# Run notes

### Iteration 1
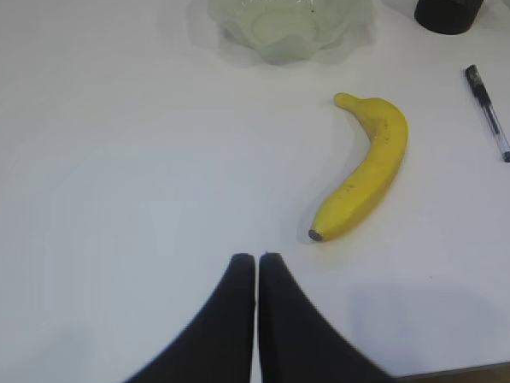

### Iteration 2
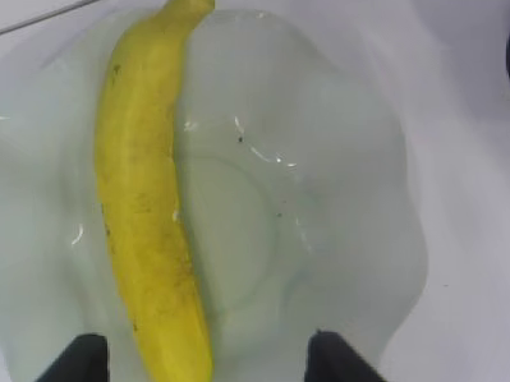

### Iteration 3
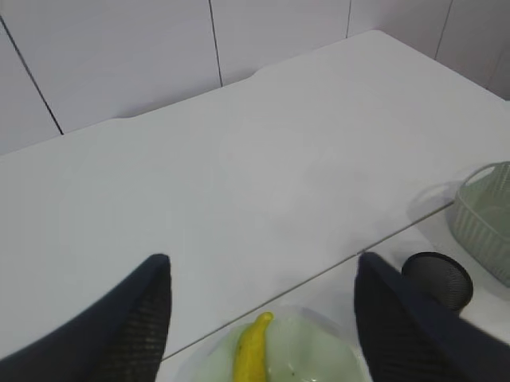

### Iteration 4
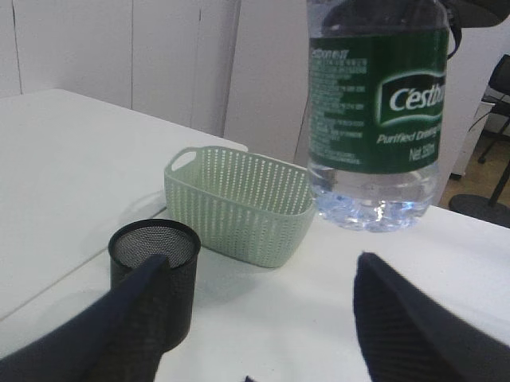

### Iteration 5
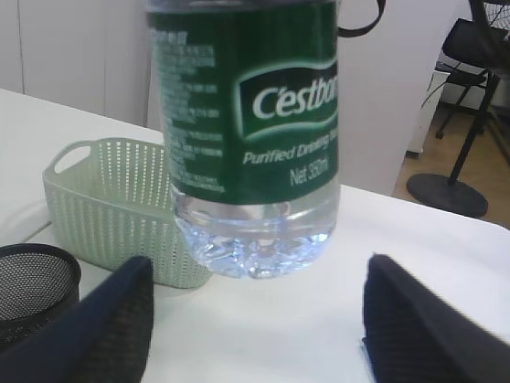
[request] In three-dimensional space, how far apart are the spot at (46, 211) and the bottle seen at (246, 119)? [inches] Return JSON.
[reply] {"estimate_in": 20.5}
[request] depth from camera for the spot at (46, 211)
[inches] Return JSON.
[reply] {"estimate_in": 22.4}
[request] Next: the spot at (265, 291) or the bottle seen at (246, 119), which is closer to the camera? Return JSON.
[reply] {"estimate": "bottle seen at (246, 119)"}
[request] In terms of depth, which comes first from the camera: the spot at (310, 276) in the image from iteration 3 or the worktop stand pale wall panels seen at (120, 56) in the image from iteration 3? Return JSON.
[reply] {"estimate": "spot at (310, 276) in the image from iteration 3"}
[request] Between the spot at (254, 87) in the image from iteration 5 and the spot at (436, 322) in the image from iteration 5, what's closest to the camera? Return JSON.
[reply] {"estimate": "spot at (436, 322) in the image from iteration 5"}
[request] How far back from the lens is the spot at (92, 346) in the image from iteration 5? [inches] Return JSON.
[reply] {"estimate_in": 3.1}
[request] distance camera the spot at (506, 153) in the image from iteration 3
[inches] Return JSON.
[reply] {"estimate_in": 30.3}
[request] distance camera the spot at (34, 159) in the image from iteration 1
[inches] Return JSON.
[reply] {"estimate_in": 16.8}
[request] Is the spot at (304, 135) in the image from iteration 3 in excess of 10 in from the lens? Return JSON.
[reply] {"estimate": true}
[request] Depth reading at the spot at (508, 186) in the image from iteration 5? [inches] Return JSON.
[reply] {"estimate_in": 109.9}
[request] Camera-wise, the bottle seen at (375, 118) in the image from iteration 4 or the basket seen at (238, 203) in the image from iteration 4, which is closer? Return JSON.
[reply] {"estimate": "bottle"}
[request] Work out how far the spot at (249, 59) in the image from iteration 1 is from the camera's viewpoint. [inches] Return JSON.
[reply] {"estimate_in": 20.8}
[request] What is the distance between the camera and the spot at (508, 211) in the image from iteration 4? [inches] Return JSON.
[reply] {"estimate_in": 95.5}
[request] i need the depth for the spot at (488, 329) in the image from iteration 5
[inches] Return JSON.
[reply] {"estimate_in": 20.1}
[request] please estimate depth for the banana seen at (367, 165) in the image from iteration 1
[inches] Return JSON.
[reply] {"estimate_in": 15.3}
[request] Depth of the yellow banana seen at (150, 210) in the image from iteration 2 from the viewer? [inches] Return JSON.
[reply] {"estimate_in": 12.1}
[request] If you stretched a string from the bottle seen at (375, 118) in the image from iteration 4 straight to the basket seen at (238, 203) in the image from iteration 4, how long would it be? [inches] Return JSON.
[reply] {"estimate_in": 13.0}
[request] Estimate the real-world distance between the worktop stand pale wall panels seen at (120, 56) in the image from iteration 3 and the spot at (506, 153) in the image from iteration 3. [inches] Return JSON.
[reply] {"estimate_in": 31.9}
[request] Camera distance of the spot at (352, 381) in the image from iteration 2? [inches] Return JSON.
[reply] {"estimate_in": 3.8}
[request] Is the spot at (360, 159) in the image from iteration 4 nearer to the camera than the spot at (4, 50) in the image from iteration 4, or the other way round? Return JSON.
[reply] {"estimate": "spot at (360, 159) in the image from iteration 4"}
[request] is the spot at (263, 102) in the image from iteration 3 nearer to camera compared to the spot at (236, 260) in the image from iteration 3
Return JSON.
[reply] {"estimate": false}
